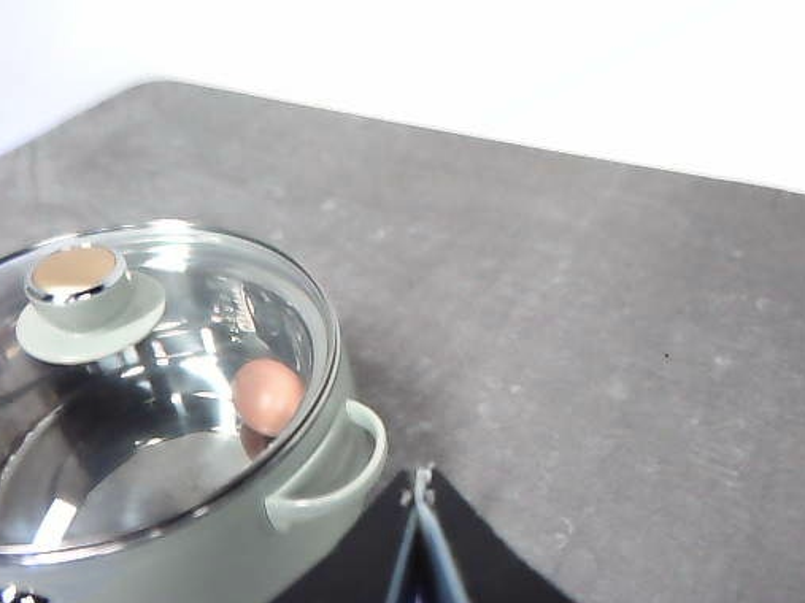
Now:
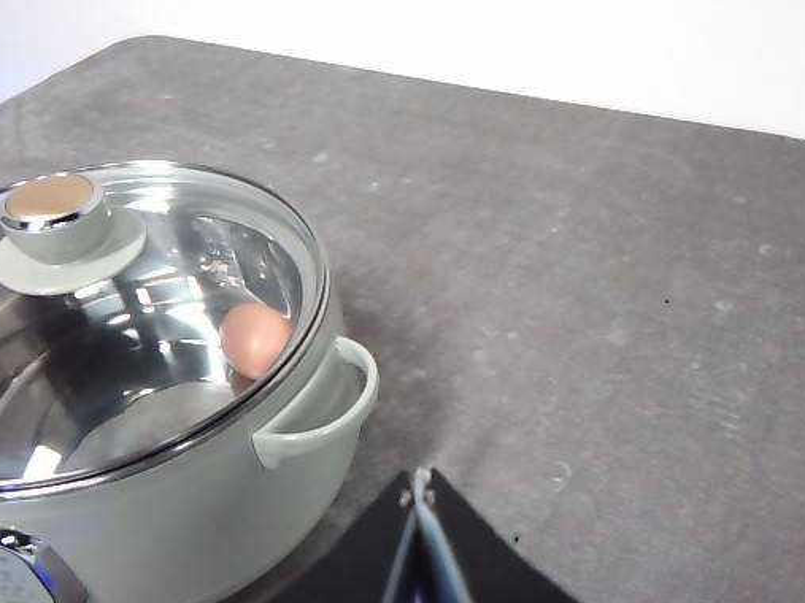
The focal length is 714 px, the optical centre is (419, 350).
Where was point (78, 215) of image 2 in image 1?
[102, 287]
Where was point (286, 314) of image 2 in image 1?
[296, 368]
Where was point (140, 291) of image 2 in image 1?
[155, 344]
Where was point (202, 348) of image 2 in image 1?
[214, 401]
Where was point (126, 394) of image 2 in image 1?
[137, 444]
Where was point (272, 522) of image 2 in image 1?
[281, 582]
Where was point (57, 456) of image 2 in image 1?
[72, 508]
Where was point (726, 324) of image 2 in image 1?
[725, 379]
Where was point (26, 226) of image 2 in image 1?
[51, 298]
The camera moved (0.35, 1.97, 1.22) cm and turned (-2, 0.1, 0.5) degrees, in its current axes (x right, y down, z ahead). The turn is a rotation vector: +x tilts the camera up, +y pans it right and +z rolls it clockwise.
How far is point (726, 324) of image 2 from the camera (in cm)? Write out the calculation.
Same point in image 1: (725, 379)
Lens distortion: small
Corrected for the turn = (725, 379) rotated by (2, -0.1, -0.5) degrees = (723, 351)
Shift in y = 351 - 324 = 27 px
Pixels from centre = 351 - 350 = 1 px
Depth = (focal length × move down - pixels from centre × move ahead) / shift = (714 × 1.97 - 1 × 1.22) / 27 = (1406.58 - 1.22) / 27 = 1405.36 / 27 = 52.1 cm
